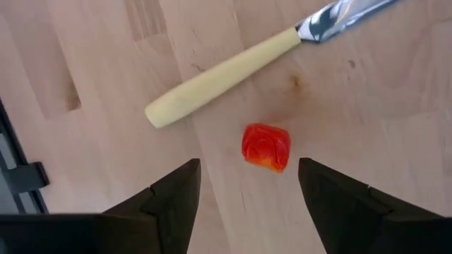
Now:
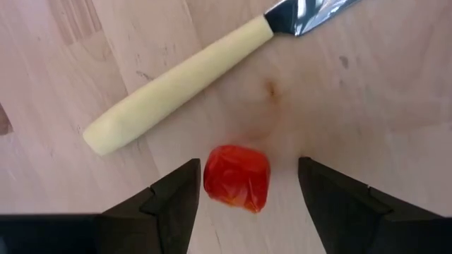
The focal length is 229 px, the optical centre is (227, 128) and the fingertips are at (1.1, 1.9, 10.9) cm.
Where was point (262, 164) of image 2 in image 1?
[285, 138]
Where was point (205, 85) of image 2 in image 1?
[244, 77]
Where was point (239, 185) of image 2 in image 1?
[267, 151]
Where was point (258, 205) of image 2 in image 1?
[282, 166]
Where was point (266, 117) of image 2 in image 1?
[290, 103]
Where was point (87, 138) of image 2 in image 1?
[147, 114]
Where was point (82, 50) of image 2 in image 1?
[148, 45]
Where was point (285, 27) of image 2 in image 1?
[310, 36]
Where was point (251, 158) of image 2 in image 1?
[277, 132]
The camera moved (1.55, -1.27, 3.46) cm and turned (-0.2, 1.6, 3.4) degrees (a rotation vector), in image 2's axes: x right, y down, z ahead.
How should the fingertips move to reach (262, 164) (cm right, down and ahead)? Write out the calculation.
Match in image 1: (285, 138)
Lens distortion: small
Corrected for the turn = (285, 138) rotated by (0.2, -1.6, -3.4) degrees = (279, 134)
Shift in y = 134 - 164 = -30 px
Pixels from centre = 134 - 128 = 6 px
Depth = (focal length * move down - pixels from centre * move ahead) / shift = (229 * (-1.27) - 6 * 3.46) / (-30) = (-290.83 - 20.76) / (-30) = -311.59 / (-30) = 10.4 cm
Right of the camera = (x - centre x) * depth / focal length = (262 - 227) * 10.4 / 229 = 1.6 cm
Down from the camera = (y - centre y) * depth / focal length = (164 - 128) * 10.4 / 229 = 1.6 cm
From the fingertips = (right, down, depth) - fingertips = (1.6, 1.6, 10.4) - (1.1, 1.9, 10.9) = (0.5, -0.3, -0.5) cm
Between the fingers? yes
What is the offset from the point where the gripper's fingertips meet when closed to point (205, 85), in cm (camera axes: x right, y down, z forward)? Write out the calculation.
Match in image 1: (244, 77)
Lens distortion: small
Corrected for the turn = (244, 77) rotated by (0.2, -1.6, -3.4) degrees = (235, 76)
Shift in x = 235 - 205 = 30 px
Pixels from centre = 235 - 227 = 8 px
Depth = (focal length * move right - pixels from centre * move ahead) / shift = (229 * 1.55 - 8 * 3.46) / 30 = (354.95 - 27.68) / 30 = 327.27 / 30 = 10.9 cm
Right of the camera = (x - centre x) * depth / focal length = (205 - 227) * 10.9 / 229 = -1.0 cm
Down from the camera = (y - centre y) * depth / focal length = (85 - 128) * 10.9 / 229 = -2.0 cm
From the fingertips = (right, down, depth) - fingertips = (-1.0, -2.0, 10.9) - (1.1, 1.9, 10.9) = (-2.1, -3.9, 0.0) cm
Between the fingers? no
